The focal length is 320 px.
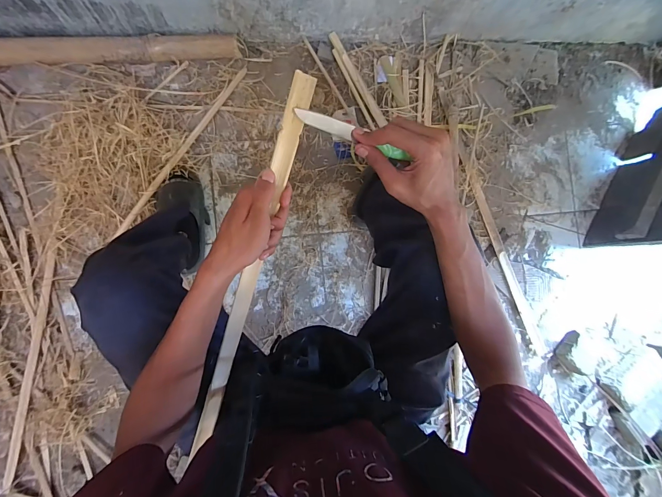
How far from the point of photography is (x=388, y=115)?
1024mm

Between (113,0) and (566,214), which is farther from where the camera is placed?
(566,214)

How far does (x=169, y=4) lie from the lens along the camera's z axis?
2.774 ft

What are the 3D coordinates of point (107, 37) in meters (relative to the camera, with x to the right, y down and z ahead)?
(-0.629, -0.595, 0.905)

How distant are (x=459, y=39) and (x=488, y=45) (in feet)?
0.349

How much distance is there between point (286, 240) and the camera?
0.990 m

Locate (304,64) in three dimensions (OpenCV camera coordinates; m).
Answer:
(-0.087, -0.590, 1.030)

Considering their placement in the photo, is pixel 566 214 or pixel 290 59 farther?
pixel 566 214

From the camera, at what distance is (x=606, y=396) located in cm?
111.8

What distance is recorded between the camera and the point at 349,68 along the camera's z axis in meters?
0.994

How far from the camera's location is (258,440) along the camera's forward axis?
0.417 meters

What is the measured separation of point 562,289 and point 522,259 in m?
0.188

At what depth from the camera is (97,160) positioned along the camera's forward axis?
84.5 cm

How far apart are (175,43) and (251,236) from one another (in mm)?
871

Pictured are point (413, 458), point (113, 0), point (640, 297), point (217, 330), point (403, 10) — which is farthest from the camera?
point (640, 297)

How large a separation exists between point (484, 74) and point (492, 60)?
42 mm

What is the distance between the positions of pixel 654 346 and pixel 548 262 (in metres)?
0.507

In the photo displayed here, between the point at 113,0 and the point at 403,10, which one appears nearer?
the point at 113,0

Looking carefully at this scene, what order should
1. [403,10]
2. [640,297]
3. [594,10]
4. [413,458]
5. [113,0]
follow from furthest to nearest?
[640,297] > [594,10] > [403,10] > [113,0] > [413,458]

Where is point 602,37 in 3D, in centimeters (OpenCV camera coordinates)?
(101.2, -78.6, 119.5)

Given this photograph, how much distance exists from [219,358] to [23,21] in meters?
1.069

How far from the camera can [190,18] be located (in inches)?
35.24

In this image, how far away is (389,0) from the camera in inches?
35.68
